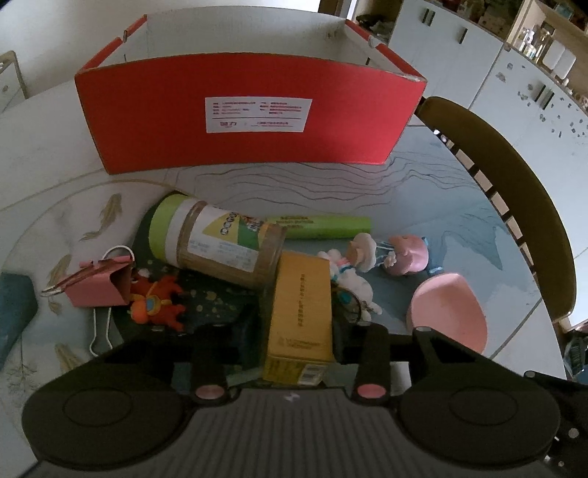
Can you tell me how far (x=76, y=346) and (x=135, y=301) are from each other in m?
0.056

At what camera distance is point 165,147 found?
193mm

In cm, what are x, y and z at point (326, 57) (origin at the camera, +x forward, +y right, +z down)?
(32.3, 5.1, -26.3)

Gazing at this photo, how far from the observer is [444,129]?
0.406 m

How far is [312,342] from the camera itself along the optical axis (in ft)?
0.344

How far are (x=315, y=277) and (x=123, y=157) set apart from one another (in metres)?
0.183

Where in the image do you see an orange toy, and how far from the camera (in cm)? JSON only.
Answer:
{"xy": [158, 305], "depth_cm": 14.2}

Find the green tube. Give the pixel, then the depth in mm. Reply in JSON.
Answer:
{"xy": [323, 226], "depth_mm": 189}

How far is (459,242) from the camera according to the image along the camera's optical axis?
0.225 m

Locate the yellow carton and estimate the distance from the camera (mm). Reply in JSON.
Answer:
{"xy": [300, 317], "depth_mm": 114}

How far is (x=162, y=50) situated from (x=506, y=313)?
1.606 feet

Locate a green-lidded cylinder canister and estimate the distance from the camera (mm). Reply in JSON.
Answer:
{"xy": [217, 243], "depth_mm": 139}

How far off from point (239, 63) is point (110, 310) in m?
0.174

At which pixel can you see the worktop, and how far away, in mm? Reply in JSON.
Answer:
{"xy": [422, 191], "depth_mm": 253}

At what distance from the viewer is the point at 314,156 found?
0.236m

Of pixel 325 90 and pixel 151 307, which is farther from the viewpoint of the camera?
pixel 325 90

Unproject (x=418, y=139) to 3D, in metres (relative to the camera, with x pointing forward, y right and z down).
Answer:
(0.308, 0.165, -0.134)

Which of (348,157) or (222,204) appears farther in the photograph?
(348,157)

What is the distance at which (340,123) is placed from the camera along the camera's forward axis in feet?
0.673

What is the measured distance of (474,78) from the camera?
124.1 centimetres

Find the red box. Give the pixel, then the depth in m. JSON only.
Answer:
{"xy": [254, 113], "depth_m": 0.183}

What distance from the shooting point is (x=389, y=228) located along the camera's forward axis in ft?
0.717

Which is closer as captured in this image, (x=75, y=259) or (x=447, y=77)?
(x=75, y=259)
